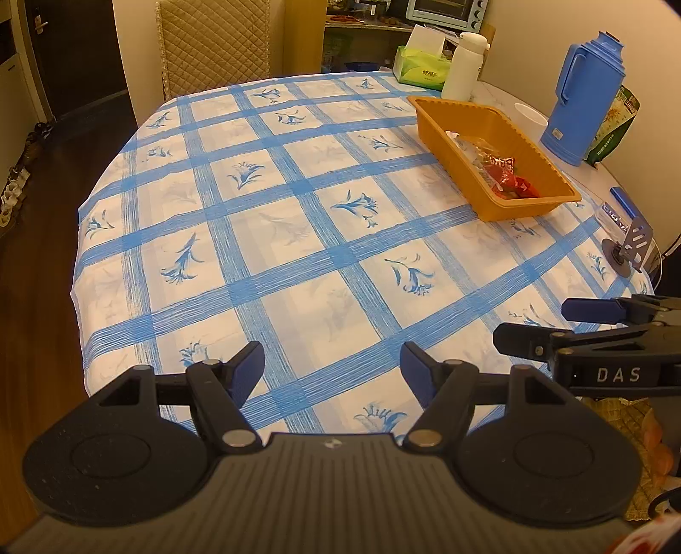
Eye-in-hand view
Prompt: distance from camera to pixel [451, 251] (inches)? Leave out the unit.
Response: 14.4

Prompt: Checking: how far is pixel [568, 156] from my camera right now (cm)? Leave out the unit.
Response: 56.8

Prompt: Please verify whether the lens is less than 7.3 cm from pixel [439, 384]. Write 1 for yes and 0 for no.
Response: 0

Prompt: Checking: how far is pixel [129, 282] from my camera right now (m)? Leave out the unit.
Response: 0.296

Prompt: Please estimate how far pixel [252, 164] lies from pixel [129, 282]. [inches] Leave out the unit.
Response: 9.1

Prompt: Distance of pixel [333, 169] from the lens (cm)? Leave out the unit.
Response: 42.8

